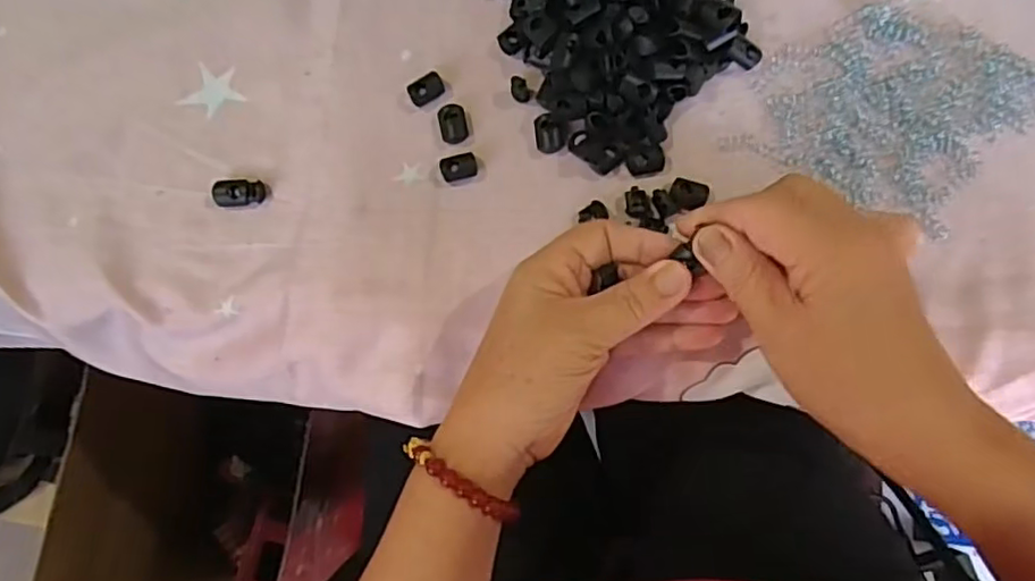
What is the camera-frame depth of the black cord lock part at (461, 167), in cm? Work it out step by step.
Edge pixels: (440, 172), (477, 163)
Actual span parallel to the image plane ≈ 2.1 cm
Apparent span = √((477 - 440)² + (172 - 163)²) = 38 px
Focal length ≈ 680 px
Depth = focal length · actual span / apparent span = 680 · 2.1 / 38 = 37.6 cm
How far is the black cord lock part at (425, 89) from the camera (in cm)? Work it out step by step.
Edge pixels: (410, 98), (442, 80)
Actual span parallel to the image plane ≈ 2.1 cm
Apparent span = √((442 - 410)² + (98 - 80)²) = 37 px
Depth = focal length · actual span / apparent span = 680 · 2.1 / 37 = 38.6 cm
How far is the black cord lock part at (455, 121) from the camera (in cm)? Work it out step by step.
Edge pixels: (453, 103), (453, 144)
Actual span parallel to the image plane ≈ 2.3 cm
Apparent span = 144 - 103 = 41 px
Depth = focal length · actual span / apparent span = 680 · 2.3 / 41 = 38.1 cm
